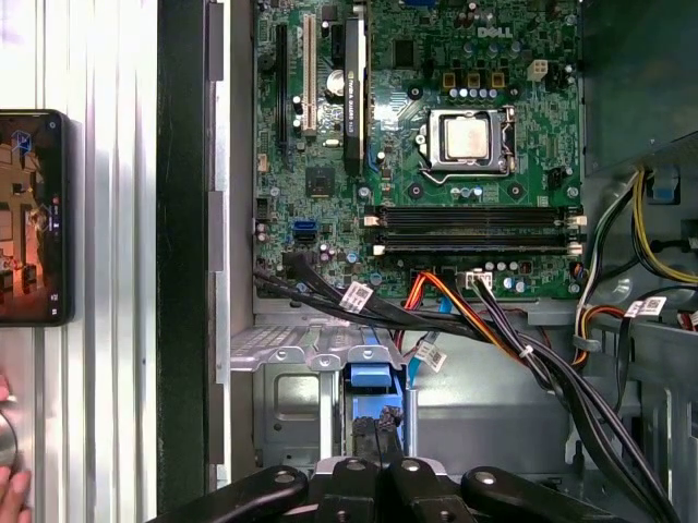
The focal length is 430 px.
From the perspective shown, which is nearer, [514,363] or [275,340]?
[275,340]

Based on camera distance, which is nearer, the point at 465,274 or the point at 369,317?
the point at 369,317

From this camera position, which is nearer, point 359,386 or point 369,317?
point 359,386

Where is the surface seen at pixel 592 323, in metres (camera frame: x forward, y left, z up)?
(0.299, -0.170, -0.040)

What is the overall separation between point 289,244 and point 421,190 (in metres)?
0.11

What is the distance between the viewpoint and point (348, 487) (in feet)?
0.33

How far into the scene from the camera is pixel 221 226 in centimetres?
17.0

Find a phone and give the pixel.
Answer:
[28, 218]

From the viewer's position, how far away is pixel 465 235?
0.31 m

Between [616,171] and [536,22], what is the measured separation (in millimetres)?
128

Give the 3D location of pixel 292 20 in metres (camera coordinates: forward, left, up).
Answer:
(0.323, 0.043, 0.186)

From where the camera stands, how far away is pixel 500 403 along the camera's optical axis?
1.108 ft

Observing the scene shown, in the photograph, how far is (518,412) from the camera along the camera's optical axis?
0.34m

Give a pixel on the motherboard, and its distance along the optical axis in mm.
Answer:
[426,143], 320 mm

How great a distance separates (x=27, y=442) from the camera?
13.29 inches

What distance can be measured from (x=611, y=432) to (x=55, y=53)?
482 mm

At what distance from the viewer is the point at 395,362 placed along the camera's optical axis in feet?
0.62

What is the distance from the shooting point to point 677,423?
0.753ft

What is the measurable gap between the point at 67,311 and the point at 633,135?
0.42 meters
